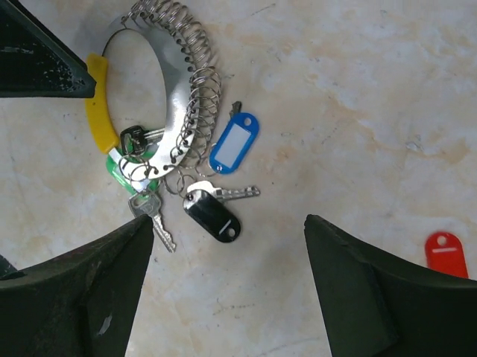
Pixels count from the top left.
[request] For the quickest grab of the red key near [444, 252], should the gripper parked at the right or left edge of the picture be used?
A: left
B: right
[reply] B
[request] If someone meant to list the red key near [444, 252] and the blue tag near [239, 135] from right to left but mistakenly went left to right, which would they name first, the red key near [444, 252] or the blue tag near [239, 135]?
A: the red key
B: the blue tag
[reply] B
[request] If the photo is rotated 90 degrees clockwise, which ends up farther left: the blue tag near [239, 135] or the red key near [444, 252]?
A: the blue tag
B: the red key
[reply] B
